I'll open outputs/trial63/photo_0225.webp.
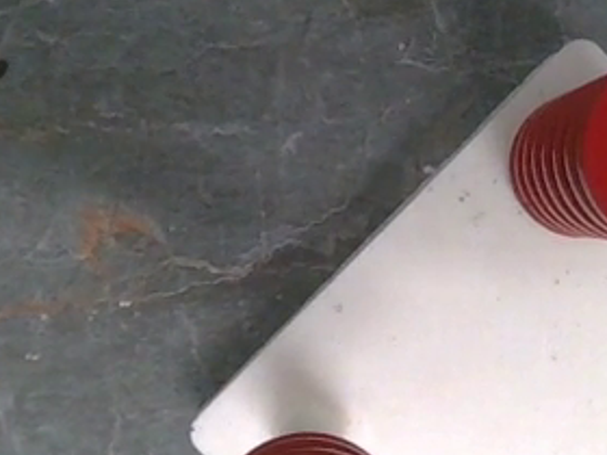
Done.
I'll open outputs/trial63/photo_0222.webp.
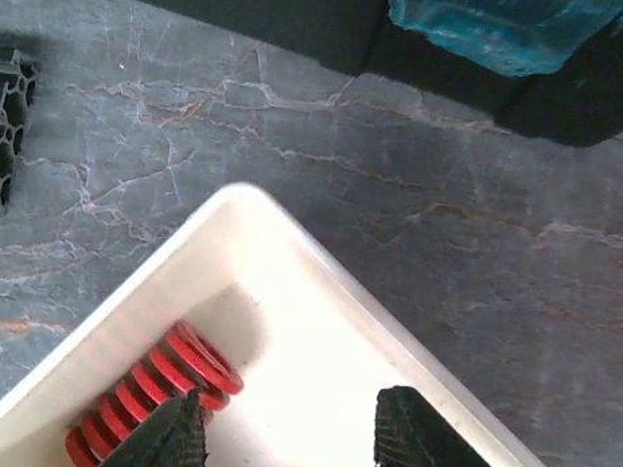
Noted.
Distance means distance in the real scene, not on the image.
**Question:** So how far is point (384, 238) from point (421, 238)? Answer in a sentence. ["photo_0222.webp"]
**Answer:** Measured point to point, point (384, 238) and point (421, 238) are 0.5 inches apart.

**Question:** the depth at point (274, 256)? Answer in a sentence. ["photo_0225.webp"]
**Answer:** The picture puts point (274, 256) at a depth of 7.8 inches.

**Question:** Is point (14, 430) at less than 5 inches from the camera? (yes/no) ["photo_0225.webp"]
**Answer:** No

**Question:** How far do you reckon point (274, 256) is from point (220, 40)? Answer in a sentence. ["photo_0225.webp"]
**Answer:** From point (274, 256) to point (220, 40) it is 2.0 inches.

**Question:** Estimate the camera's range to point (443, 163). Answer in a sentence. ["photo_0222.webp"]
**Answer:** The distance between the lens and point (443, 163) is 8.2 inches.

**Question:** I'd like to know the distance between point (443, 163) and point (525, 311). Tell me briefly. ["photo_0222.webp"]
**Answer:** Straight-line distance, point (443, 163) to point (525, 311): 2.4 inches.

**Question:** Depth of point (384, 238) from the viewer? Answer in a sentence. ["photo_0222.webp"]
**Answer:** Along the camera's viewing axis, point (384, 238) is 7.9 inches out.

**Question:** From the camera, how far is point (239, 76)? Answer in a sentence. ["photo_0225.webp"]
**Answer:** Along the camera's viewing axis, point (239, 76) is 7.8 inches out.

